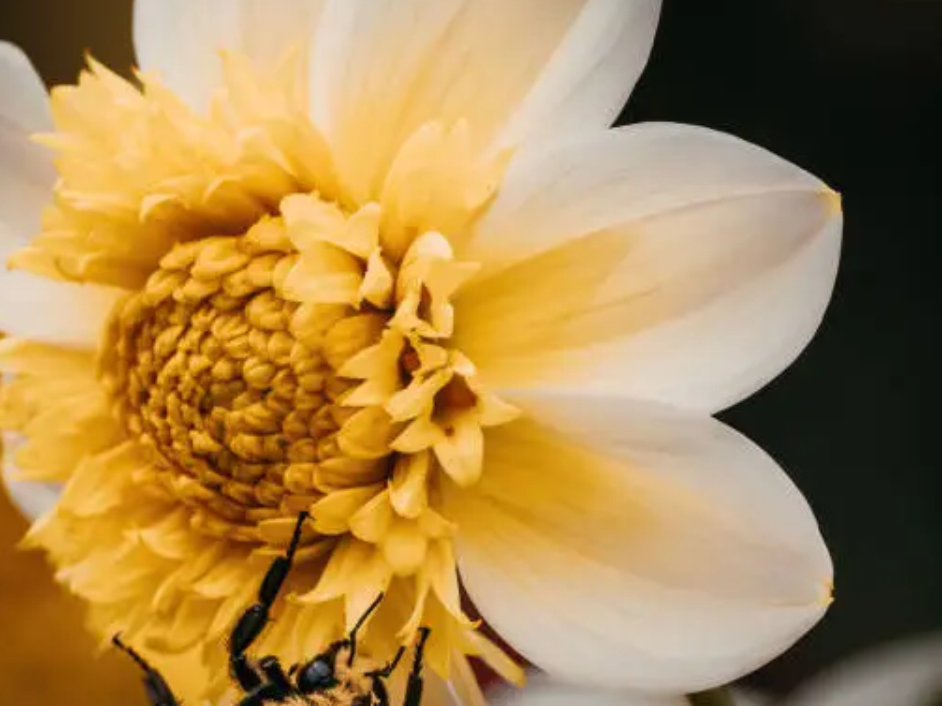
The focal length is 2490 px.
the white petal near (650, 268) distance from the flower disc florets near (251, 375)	1.0 in
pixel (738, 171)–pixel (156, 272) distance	1.5 in
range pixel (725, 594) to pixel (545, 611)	0.4 in
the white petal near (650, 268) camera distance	5.6 in
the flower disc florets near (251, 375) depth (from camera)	5.8 in
